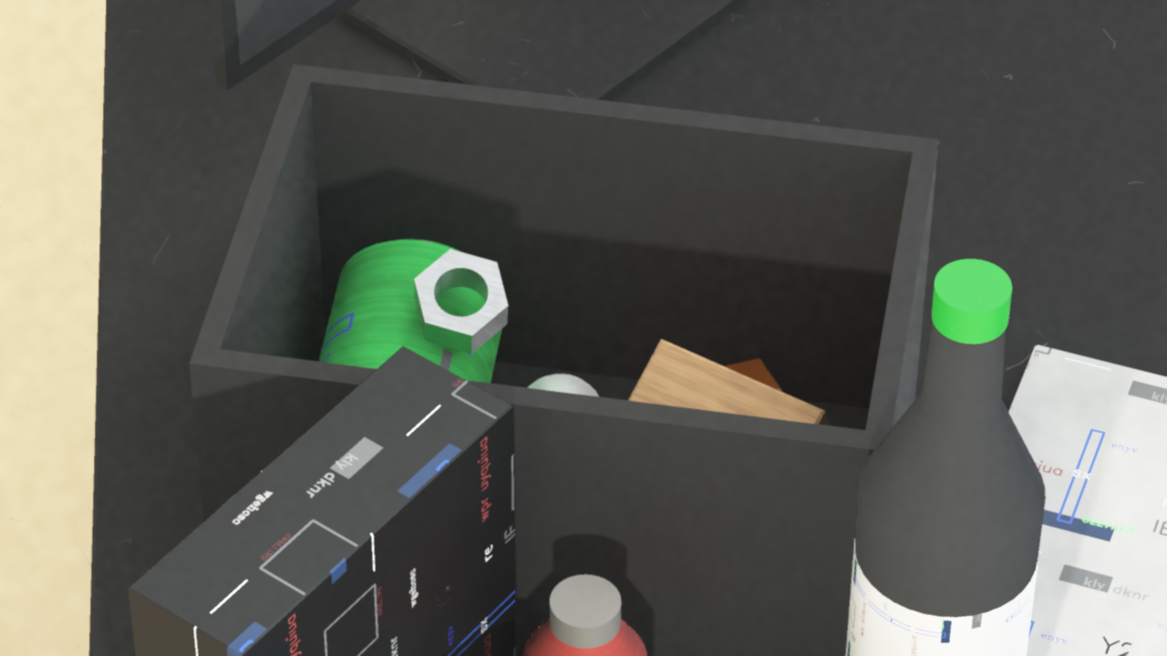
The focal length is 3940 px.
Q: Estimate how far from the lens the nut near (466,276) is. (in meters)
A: 1.79 m
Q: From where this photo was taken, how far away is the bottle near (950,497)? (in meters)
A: 1.57 m
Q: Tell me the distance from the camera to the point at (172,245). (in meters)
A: 1.98 m
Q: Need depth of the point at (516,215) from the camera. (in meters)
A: 1.85 m
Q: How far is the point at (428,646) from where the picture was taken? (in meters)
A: 1.66 m
